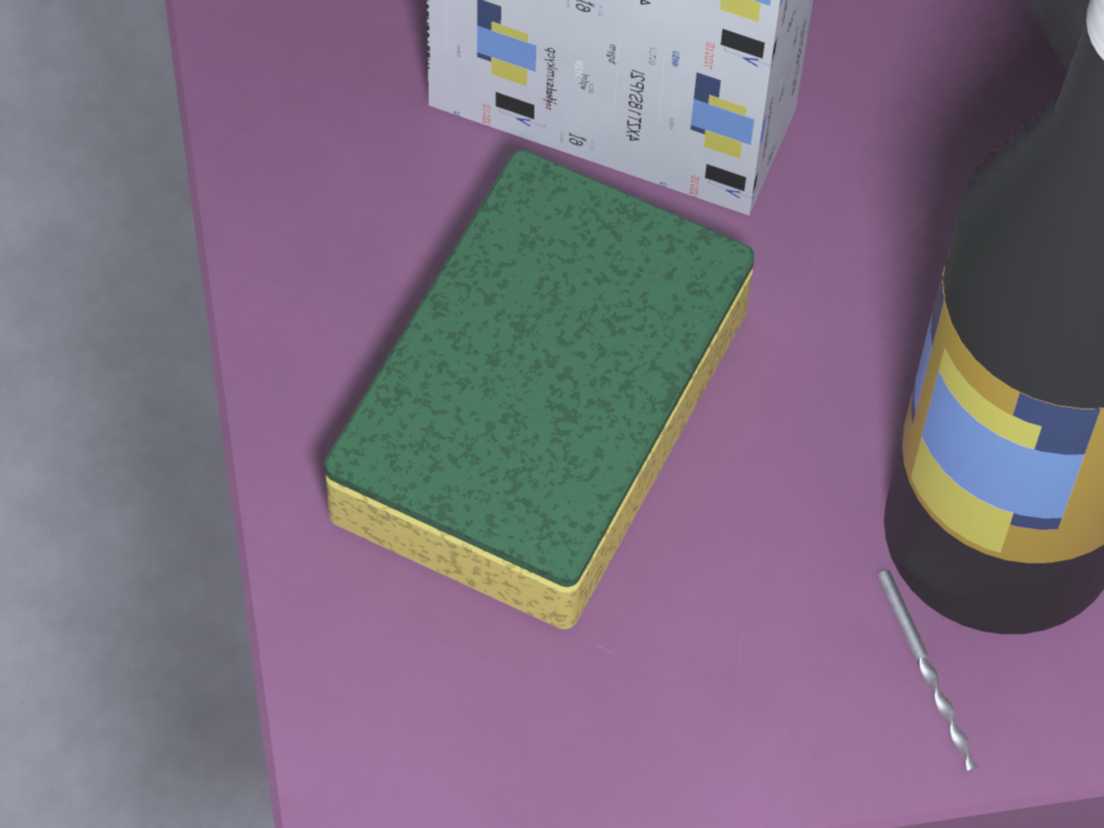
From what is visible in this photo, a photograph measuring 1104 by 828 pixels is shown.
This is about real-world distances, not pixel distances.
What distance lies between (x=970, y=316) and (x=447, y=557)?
0.528 ft

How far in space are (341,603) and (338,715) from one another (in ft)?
0.099

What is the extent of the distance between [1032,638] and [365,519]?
0.553ft

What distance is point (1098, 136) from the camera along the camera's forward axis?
2.067 feet

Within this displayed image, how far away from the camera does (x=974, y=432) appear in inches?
28.16

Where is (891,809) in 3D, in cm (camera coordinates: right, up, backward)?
(8.2, -9.5, -76.6)

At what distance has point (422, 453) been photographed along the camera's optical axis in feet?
2.545

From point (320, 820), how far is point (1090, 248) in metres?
0.239

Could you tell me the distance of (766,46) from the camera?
30.76 inches

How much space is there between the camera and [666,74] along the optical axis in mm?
808

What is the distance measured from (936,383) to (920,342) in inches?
4.31

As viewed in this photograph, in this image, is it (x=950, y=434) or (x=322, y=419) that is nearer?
(x=950, y=434)

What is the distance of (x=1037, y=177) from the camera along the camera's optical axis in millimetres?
653

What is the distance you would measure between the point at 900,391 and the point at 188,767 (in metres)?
0.728

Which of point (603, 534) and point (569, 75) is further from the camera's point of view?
point (569, 75)

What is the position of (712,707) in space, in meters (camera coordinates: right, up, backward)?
(0.039, -0.072, -0.778)

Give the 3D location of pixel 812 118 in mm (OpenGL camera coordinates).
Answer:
(71, 81, -864)

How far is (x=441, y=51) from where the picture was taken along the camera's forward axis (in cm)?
83.8

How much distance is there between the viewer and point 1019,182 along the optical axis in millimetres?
659

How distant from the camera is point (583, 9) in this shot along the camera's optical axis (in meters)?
0.798
